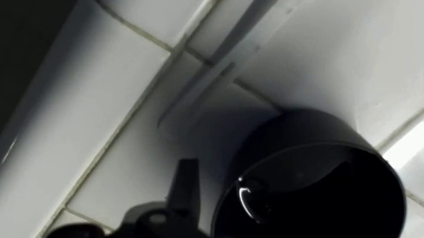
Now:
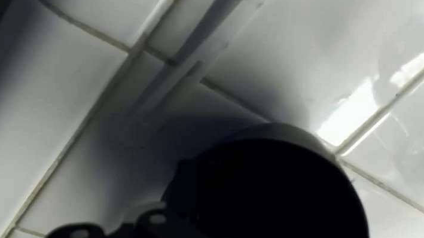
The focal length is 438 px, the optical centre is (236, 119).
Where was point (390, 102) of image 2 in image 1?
[420, 111]
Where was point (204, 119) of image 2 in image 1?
[237, 118]
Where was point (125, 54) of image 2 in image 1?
[168, 54]
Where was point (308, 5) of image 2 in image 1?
[337, 13]
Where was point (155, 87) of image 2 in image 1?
[193, 84]
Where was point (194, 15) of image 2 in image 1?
[230, 19]
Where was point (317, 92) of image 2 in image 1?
[346, 98]
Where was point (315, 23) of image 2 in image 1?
[344, 30]
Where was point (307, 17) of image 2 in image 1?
[335, 25]
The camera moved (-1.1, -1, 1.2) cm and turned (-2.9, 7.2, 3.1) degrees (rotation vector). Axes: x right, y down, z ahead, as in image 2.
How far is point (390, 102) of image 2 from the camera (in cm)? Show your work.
Same point in image 1: (420, 111)
Lens distortion: small
Without the rotation = (420, 111) rotated by (2.9, -7.2, -3.1) degrees = (357, 81)
Parallax in x = 357 - 390 = -33 px
Pixels from centre = 357 - 236 = 121 px
Depth = (focal length * move right - pixels from centre * move ahead) / parallax = (438 * (-1.1) - 121 * 1.2) / (-33) = (-481.8 - 145.2) / (-33) = -627 / (-33) = 19.0 cm
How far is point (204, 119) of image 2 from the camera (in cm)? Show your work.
Same point in image 1: (237, 118)
Lens distortion: small
Without the rotation = (237, 118) rotated by (2.9, -7.2, -3.1) degrees = (181, 97)
Parallax in x = 181 - 204 = -23 px
Pixels from centre = 181 - 236 = -55 px
Depth = (focal length * move right - pixels from centre * move ahead) / parallax = (438 * (-1.1) - (-55) * 1.2) / (-23) = (-481.8 - (-66)) / (-23) = -415.8 / (-23) = 18.1 cm
